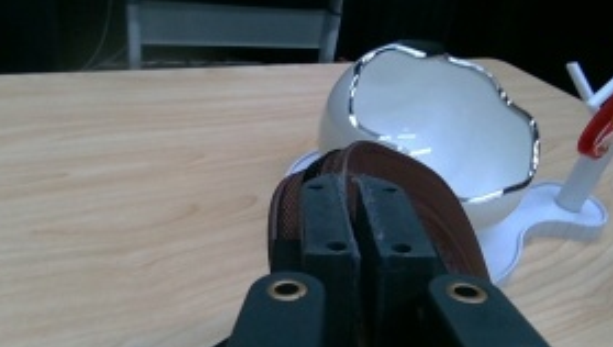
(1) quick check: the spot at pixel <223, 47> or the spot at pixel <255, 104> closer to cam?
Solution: the spot at pixel <255, 104>
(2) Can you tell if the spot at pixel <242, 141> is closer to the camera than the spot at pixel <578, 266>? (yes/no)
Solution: no
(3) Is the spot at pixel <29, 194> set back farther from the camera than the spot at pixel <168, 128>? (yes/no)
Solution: no
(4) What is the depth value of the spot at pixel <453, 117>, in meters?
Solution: 0.335 meters
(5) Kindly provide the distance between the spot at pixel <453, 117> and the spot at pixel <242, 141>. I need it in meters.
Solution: 0.172 meters
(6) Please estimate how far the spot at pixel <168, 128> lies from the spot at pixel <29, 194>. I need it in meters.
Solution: 0.128 meters
